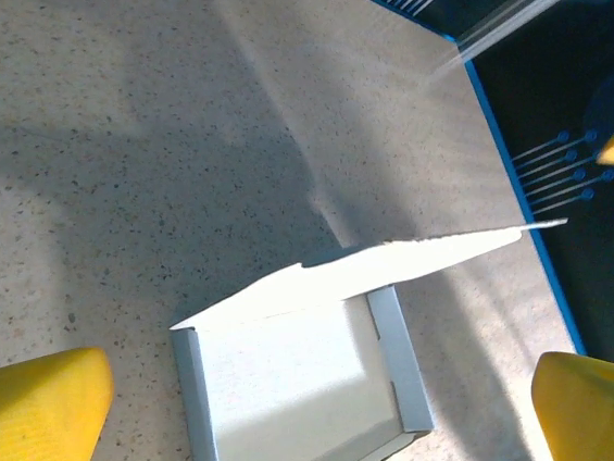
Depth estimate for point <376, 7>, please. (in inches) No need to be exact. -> 25 in
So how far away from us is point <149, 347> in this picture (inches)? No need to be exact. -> 11 in
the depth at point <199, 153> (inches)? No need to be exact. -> 14 in
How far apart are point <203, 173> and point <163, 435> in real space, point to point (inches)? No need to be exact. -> 7 in
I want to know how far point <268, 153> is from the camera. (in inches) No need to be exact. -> 15 in
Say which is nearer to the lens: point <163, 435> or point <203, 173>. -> Point <163, 435>
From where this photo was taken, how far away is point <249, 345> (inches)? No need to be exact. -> 12 in
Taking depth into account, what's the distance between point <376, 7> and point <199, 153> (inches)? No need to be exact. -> 18 in
